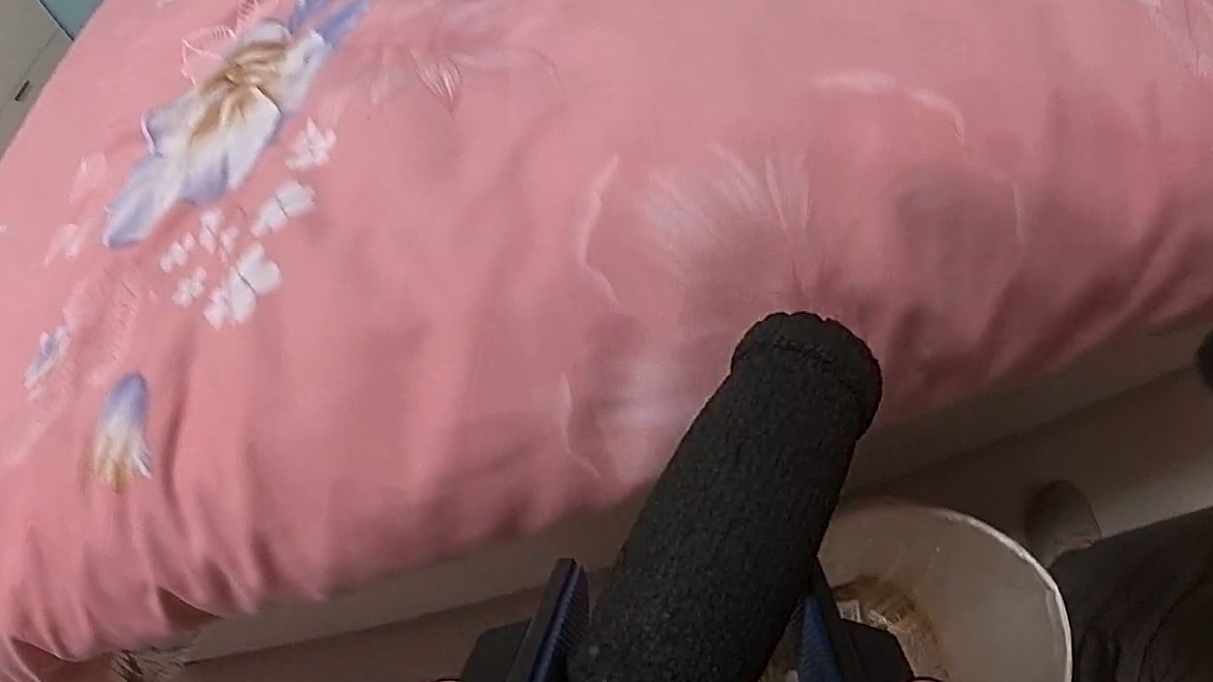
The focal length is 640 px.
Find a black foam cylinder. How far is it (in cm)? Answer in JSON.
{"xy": [716, 558], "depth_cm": 9.7}
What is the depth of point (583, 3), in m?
0.239
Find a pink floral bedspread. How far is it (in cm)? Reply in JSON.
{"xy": [394, 217], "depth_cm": 19.2}
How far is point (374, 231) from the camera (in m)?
0.191
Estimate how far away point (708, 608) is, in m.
0.093
